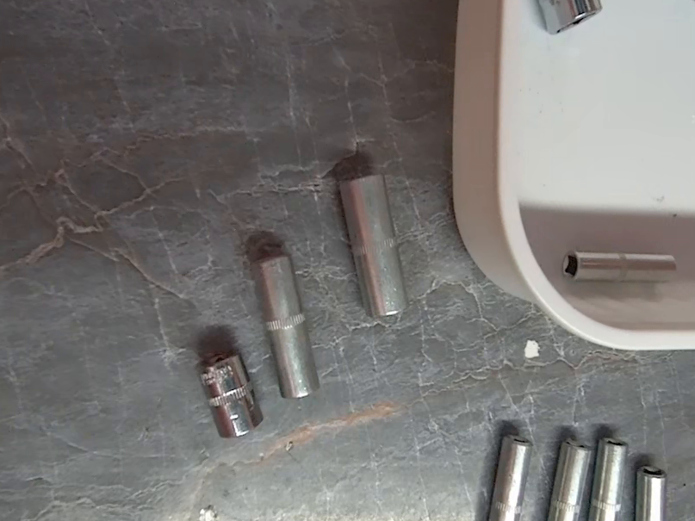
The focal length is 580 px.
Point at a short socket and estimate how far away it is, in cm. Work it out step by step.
Pixel: (231, 395)
Opposite edges: (217, 356), (243, 435)
Apparent span = sqrt((243 - 217)^2 + (435 - 356)^2) = 83 px
Real span: about 2.8 cm
Distance = focal length * real span / apparent span = 580 * 2.8 / 83 = 19.6 cm
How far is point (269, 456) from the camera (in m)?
0.22
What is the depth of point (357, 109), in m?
0.22
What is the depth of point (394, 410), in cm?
23.0
